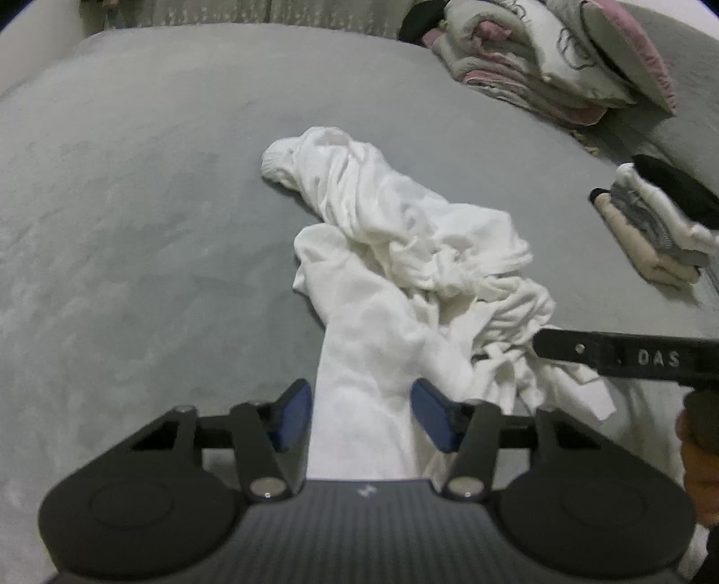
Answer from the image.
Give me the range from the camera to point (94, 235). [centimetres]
18.2 centimetres.
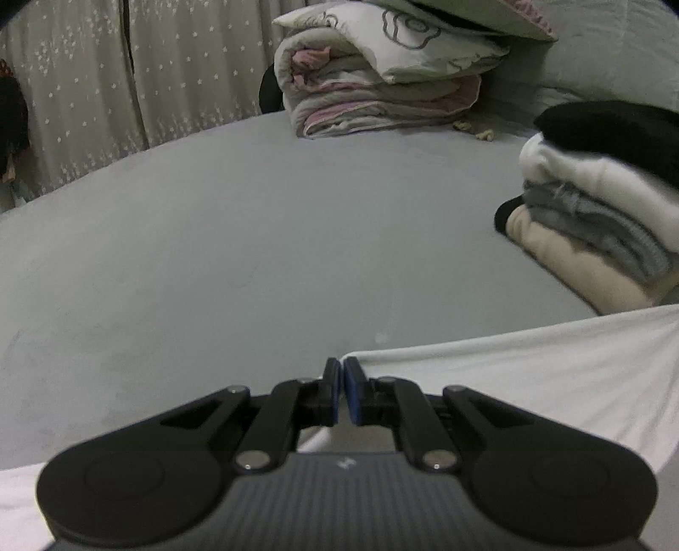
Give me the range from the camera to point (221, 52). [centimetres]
150.6 centimetres.
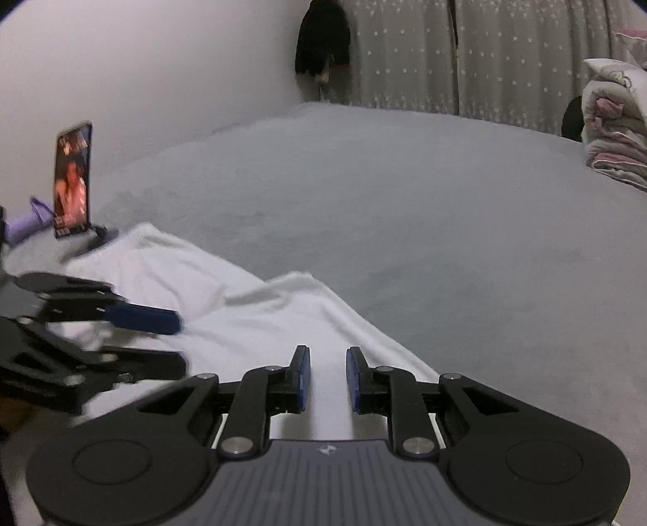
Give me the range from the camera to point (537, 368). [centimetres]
14.8 centimetres.
